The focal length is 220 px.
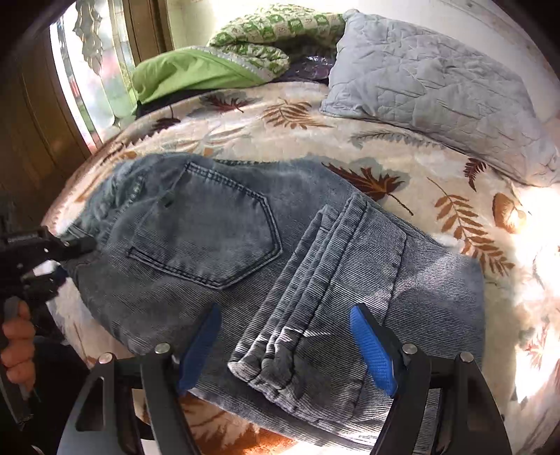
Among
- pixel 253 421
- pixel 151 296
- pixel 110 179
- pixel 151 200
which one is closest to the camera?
pixel 253 421

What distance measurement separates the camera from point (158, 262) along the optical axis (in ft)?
0.530

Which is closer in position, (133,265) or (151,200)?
(133,265)

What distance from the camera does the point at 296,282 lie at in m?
0.161

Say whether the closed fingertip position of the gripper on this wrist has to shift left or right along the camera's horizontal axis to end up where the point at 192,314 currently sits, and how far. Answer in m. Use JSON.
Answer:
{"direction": "left", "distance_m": 0.069}

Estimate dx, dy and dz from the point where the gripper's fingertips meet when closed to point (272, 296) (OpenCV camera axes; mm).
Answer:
(-10, 1, 30)

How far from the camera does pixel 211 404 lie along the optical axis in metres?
0.124

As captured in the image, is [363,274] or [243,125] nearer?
[363,274]

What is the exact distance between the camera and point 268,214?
0.642 feet

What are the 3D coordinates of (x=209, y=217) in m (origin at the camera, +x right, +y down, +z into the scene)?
(-0.068, -0.026, 0.188)

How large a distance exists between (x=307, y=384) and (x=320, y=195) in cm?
16.6

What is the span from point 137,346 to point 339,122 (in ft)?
1.464

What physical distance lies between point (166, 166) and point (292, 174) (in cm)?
14.0

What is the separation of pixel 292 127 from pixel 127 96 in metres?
0.877

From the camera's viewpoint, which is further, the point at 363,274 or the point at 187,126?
the point at 187,126

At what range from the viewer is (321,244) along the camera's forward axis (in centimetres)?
17.8

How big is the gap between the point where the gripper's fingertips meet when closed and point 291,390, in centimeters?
5.3

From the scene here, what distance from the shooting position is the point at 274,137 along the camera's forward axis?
0.315 m

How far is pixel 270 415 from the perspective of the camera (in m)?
0.104

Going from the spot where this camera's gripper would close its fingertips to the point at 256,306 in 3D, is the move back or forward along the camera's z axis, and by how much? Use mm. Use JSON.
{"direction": "forward", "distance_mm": 25}

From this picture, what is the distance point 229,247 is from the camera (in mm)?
178

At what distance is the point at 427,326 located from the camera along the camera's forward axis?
14.0cm

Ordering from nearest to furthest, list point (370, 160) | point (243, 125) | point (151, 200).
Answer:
point (151, 200) < point (370, 160) < point (243, 125)

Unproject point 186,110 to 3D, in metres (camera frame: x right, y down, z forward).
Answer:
(-0.226, -0.317, 0.390)

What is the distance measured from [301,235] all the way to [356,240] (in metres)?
0.048

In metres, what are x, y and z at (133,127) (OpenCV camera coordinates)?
(-0.353, -0.279, 0.354)

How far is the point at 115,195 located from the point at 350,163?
30.4 centimetres
